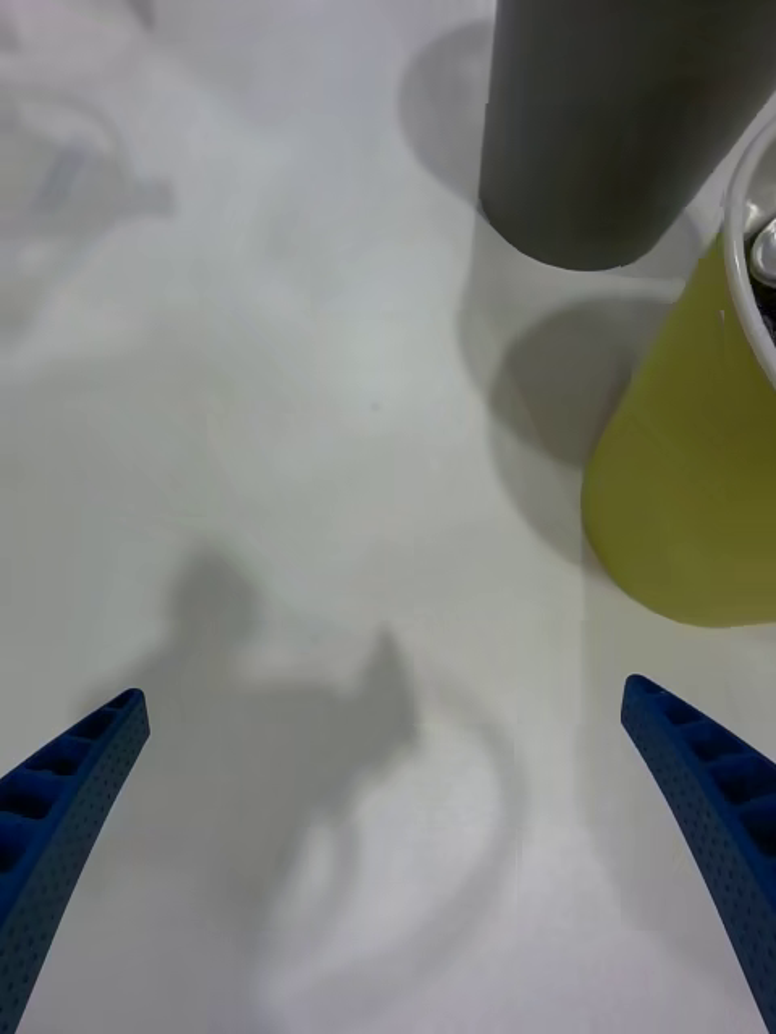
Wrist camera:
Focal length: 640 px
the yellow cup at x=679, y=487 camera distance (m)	0.283
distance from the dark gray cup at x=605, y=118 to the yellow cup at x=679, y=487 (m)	0.225
